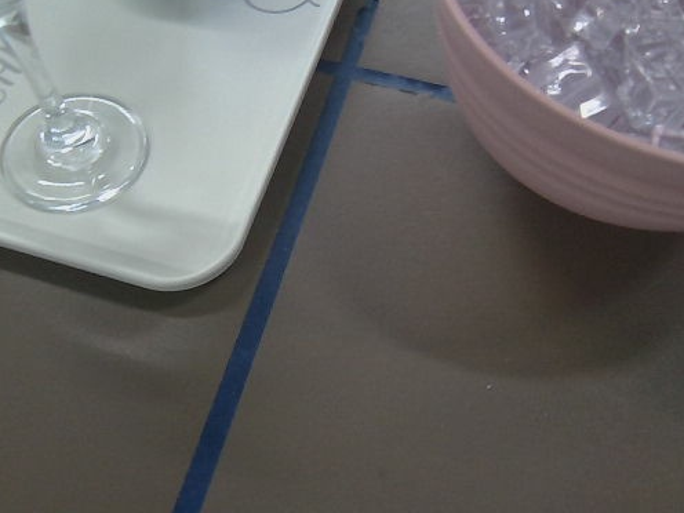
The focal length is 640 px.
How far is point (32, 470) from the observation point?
9.48 inches

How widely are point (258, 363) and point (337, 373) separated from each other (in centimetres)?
3.3

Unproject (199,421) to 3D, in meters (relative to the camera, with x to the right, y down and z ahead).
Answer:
(-0.057, 0.066, 0.253)

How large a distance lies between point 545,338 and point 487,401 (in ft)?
0.129

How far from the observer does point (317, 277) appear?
28.5cm

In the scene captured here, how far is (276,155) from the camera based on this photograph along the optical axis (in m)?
0.304

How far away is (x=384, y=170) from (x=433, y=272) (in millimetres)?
59

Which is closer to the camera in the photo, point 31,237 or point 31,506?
point 31,506

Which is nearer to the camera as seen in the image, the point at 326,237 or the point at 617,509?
the point at 617,509

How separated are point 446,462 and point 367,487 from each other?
0.032m

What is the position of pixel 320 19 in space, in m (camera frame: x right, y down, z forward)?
(-0.012, -0.132, 0.361)

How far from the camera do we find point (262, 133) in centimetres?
32.2

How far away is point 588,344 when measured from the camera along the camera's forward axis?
0.275 meters

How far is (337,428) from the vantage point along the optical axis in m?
0.254

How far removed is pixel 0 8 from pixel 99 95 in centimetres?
10.7

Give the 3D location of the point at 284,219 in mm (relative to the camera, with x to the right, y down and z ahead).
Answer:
(-27, -17, 299)

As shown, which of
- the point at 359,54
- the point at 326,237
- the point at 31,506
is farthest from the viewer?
the point at 359,54

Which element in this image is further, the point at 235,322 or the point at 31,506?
the point at 235,322

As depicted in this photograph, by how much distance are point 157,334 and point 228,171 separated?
8.7cm

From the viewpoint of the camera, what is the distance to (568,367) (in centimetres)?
27.0

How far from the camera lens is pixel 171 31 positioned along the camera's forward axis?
1.160 ft

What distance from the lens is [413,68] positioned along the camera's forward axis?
347 millimetres

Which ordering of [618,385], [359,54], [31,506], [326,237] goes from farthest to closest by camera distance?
1. [359,54]
2. [326,237]
3. [618,385]
4. [31,506]
